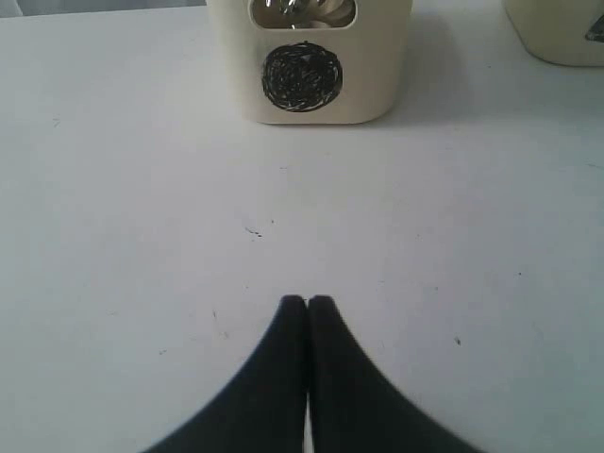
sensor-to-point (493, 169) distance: 37.0 cm
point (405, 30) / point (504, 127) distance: 12.3 cm
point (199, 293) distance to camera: 29.3 cm
